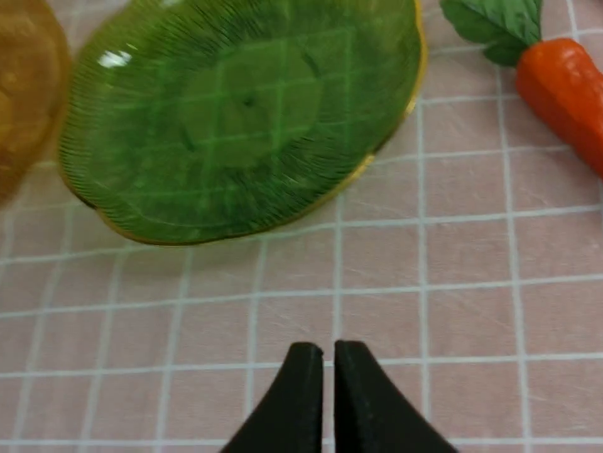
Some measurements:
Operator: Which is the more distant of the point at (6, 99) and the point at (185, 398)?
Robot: The point at (6, 99)
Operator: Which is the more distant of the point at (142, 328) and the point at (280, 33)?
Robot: The point at (280, 33)
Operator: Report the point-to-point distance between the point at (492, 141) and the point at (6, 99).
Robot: 28.0 cm
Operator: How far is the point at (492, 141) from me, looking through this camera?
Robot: 31.3 cm
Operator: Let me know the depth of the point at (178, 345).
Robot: 29.2 cm
